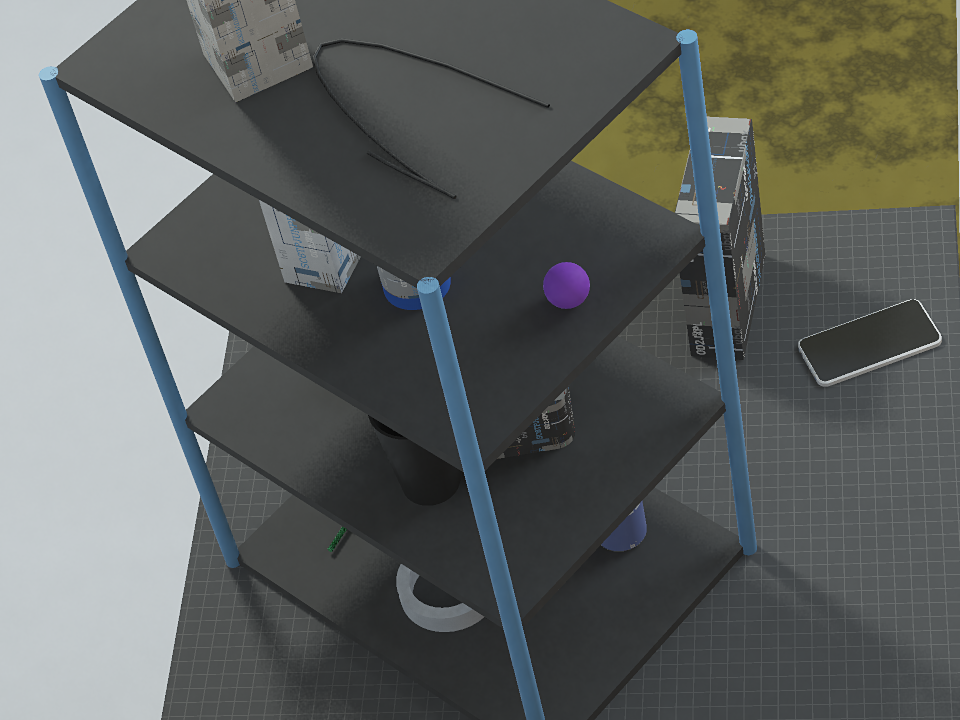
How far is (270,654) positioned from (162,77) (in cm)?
71.3

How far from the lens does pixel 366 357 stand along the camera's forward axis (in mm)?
2224

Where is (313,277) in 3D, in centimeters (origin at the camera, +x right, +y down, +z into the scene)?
(-14.6, -7.2, 227.2)

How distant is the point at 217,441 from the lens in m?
2.494

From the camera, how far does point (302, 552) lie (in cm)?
268.1

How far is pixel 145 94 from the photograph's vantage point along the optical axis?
213.7cm

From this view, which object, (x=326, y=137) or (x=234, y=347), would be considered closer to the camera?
(x=326, y=137)

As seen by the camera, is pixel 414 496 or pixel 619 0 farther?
pixel 619 0

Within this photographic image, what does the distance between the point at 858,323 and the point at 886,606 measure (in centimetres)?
36.0

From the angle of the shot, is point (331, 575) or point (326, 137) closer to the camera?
point (326, 137)

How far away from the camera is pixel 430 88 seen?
6.858ft

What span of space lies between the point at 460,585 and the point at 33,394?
179.3 cm

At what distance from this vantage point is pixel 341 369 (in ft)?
7.281

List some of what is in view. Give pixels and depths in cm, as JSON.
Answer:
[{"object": "phone", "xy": [869, 342], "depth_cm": 275.3}, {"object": "box", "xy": [734, 233], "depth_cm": 265.2}]

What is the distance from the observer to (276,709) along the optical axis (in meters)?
2.576

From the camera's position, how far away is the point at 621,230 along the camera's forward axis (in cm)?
227.4

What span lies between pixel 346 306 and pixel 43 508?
1689 millimetres

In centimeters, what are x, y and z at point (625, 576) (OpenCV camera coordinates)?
(14.6, 21.7, 260.1)
